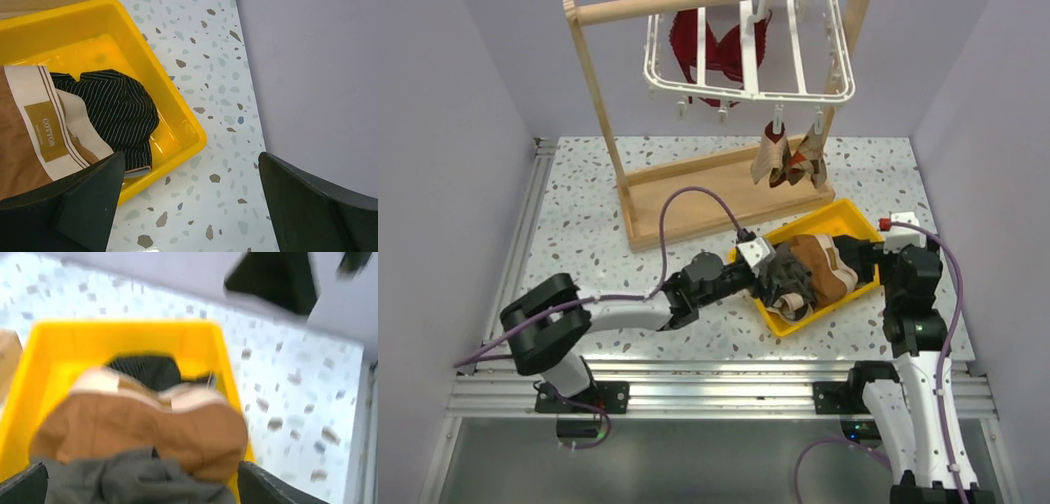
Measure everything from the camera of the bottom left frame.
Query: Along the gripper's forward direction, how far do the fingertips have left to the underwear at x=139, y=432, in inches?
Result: The underwear at x=139, y=432 is 3.7 inches ahead.
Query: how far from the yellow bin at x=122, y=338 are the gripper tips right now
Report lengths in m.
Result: Around 0.335 meters to the yellow bin at x=122, y=338.
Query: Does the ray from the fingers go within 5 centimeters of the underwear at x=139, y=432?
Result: No
